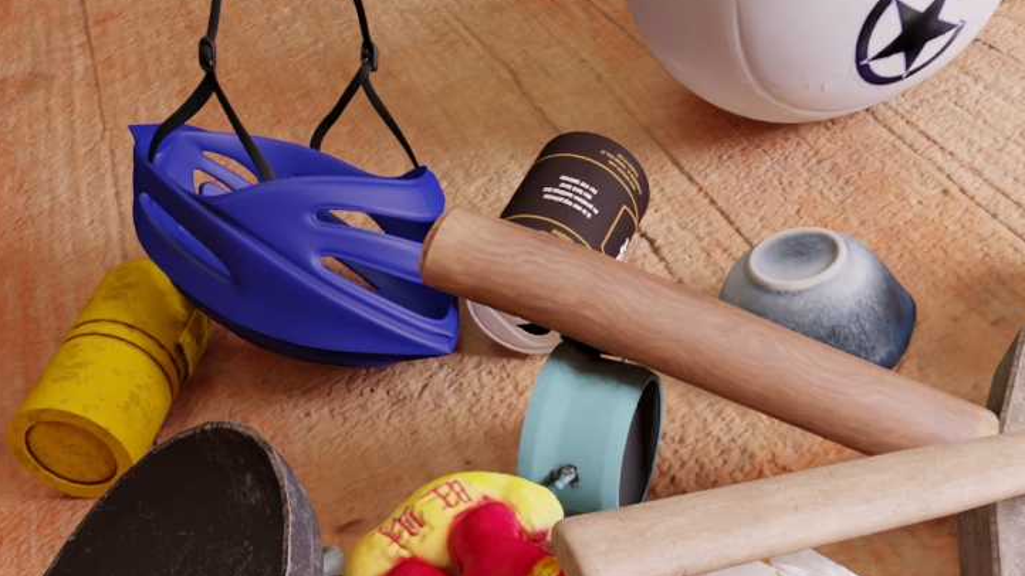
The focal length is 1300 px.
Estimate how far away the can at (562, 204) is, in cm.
73.7
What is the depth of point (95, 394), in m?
0.72
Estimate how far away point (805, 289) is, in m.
0.64
